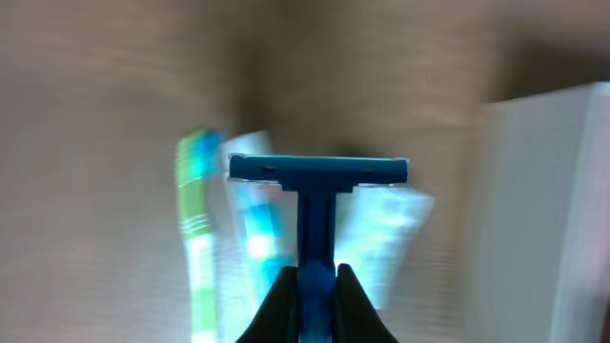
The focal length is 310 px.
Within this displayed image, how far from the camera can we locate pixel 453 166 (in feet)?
0.803

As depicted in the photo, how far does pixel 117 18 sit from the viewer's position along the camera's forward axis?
0.669 ft

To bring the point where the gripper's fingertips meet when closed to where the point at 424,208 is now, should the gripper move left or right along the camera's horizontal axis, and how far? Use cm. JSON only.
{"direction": "right", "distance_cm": 9.4}

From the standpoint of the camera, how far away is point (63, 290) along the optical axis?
212mm

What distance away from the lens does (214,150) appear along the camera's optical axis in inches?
8.59

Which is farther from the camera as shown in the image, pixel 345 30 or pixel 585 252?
pixel 585 252

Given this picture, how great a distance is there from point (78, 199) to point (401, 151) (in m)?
0.233

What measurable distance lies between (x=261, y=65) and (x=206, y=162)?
0.079m

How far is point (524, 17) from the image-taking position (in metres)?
0.243

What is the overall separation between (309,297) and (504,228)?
23.6cm

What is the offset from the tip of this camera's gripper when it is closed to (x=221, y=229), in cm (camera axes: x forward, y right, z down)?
(12.9, -6.1, 0.8)

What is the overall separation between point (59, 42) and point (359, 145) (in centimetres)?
21.4

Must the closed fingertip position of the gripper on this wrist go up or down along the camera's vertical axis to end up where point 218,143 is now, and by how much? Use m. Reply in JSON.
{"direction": "up", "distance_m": 0.054}

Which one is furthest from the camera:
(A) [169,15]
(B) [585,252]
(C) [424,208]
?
(B) [585,252]

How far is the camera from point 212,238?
22.3cm

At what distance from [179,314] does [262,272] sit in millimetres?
71

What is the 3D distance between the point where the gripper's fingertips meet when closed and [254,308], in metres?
0.155

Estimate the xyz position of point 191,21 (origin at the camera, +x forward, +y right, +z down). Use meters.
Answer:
(0.210, -0.079, -0.103)

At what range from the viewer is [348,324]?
60 millimetres

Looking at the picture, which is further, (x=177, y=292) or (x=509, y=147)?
(x=509, y=147)

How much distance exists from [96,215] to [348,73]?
0.204 meters

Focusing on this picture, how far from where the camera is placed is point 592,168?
0.254 m

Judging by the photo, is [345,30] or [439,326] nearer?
[345,30]

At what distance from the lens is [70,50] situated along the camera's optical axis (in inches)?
7.94

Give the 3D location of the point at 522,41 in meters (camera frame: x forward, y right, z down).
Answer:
(0.244, 0.172, -0.104)

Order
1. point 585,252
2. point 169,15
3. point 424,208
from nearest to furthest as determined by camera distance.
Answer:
point 169,15 < point 424,208 < point 585,252

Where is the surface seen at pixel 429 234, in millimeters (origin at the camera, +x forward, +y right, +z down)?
(247, 98, 50)
